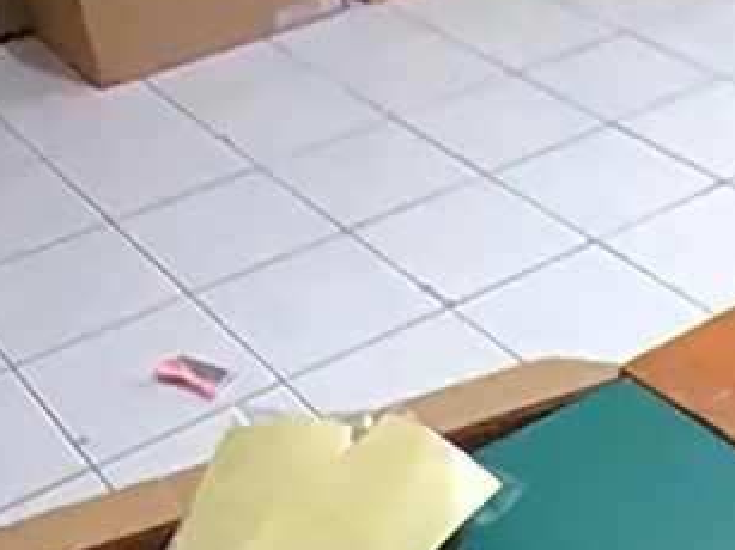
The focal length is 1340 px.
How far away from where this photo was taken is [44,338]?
2.172 m

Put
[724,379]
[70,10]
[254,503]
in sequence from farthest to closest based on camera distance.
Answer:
[70,10] > [724,379] > [254,503]

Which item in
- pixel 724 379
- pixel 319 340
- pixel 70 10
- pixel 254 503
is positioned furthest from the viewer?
pixel 70 10

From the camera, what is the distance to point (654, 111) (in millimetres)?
2581

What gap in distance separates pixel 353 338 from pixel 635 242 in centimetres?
51.5

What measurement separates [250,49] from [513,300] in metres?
0.993

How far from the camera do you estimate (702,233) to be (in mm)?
2212

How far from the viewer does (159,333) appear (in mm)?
2138

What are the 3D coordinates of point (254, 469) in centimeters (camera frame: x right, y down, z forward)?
(-4.5, 7.8, 53.6)

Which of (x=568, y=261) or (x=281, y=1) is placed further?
(x=281, y=1)

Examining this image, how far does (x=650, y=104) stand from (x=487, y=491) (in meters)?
2.198

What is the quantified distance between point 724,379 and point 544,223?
1.559m

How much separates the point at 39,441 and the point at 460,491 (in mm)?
1579

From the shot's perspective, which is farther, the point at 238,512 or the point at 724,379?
the point at 724,379

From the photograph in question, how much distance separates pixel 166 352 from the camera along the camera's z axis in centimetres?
211.9

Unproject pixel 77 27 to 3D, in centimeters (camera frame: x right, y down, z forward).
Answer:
(-55.5, -47.3, 267.6)

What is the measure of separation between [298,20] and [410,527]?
2457mm

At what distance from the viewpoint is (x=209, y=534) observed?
20.32 inches

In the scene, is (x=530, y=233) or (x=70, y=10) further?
(x=70, y=10)

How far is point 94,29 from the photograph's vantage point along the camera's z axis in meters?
2.712

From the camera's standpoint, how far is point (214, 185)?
250.0 cm

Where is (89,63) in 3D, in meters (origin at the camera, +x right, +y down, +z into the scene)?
(-0.548, -0.416, 2.751)

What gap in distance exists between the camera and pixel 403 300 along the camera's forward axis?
2.137 meters
